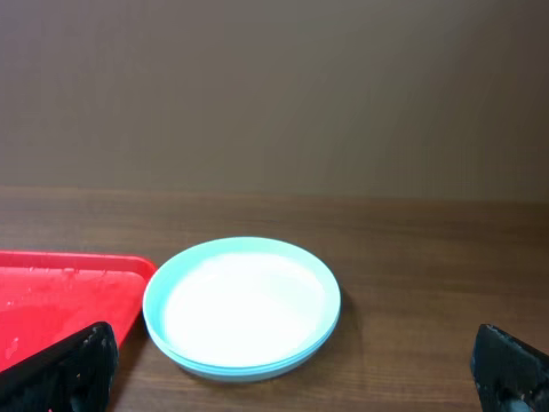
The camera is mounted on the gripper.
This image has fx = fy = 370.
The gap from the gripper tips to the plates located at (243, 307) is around 10.9 in.
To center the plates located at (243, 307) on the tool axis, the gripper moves 2.0 in left and 6.7 in down.
